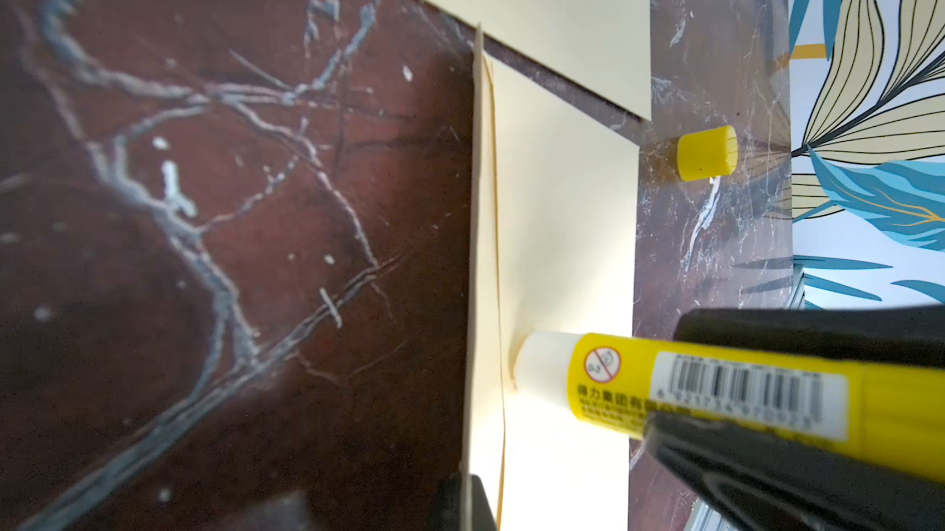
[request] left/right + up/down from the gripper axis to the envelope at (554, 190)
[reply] Right 0.035 m / up 0.053 m
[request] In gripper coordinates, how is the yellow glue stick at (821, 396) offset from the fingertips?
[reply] Right 0.068 m / up 0.038 m / back 0.009 m
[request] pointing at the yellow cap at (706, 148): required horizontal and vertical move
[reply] Right 0.141 m / up 0.054 m
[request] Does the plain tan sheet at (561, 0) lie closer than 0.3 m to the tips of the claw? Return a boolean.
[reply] True
